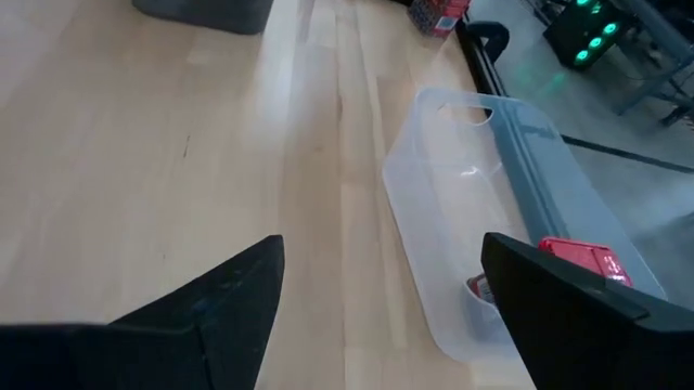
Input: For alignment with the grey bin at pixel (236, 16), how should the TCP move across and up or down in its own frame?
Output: Move the gripper 11.6cm to the left and 9.7cm up.
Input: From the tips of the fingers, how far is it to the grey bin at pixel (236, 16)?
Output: The fingertips are 31.4cm from the grey bin.
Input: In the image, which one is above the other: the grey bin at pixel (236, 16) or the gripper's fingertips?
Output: The grey bin at pixel (236, 16) appears above the gripper's fingertips in the image.
